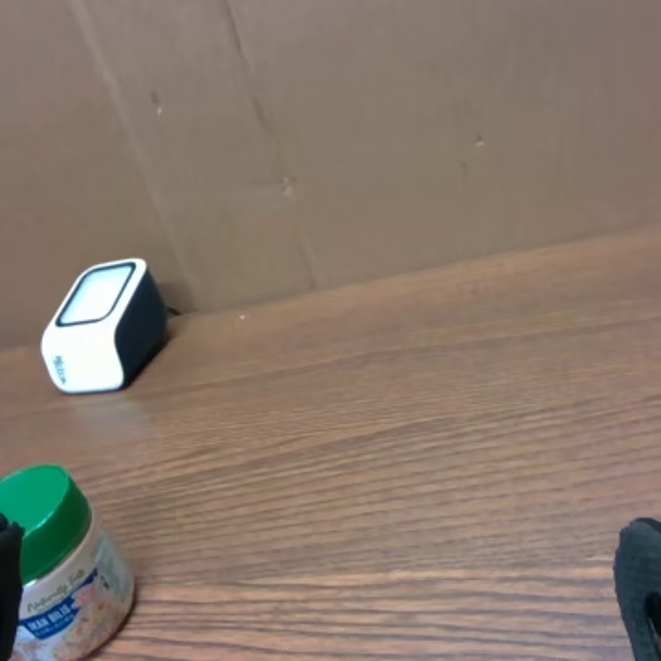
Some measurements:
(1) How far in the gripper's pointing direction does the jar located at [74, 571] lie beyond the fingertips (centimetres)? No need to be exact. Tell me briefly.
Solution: That'd be 14 cm.
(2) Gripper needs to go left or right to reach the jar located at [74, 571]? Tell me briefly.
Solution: Confirmed: left.
